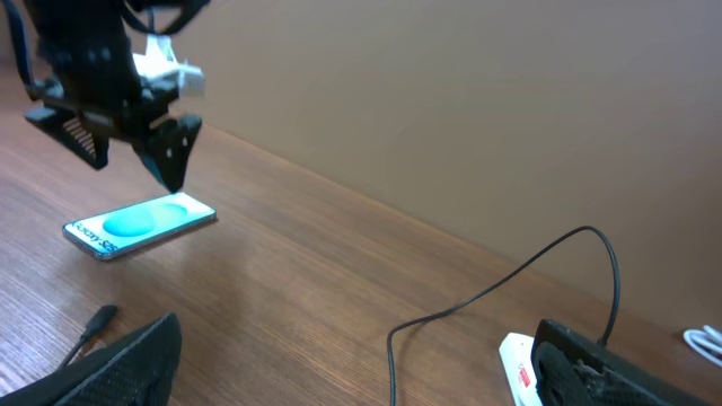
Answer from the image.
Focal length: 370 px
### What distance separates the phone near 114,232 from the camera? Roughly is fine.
37 cm.

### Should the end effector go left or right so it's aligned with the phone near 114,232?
Left.

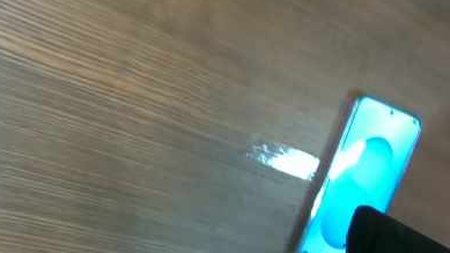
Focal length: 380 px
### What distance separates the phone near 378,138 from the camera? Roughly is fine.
29 cm.

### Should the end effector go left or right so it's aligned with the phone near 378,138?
Right.

